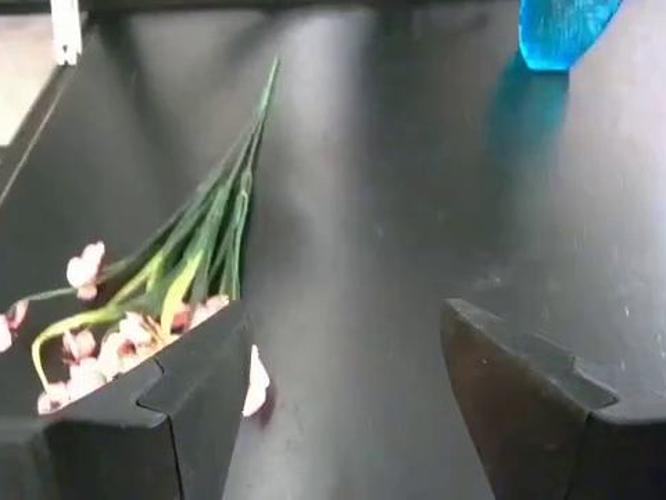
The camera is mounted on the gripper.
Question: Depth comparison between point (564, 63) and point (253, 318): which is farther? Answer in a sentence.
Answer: Point (564, 63) is more distant.

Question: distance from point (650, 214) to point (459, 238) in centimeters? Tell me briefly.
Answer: About 14.2 cm.

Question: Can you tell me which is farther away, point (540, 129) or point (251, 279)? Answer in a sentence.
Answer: That's point (540, 129).

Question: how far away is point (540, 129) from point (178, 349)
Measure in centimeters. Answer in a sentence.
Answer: It comes to 38.8 cm.

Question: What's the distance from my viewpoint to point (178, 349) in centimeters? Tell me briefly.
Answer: Approximately 7.7 cm.

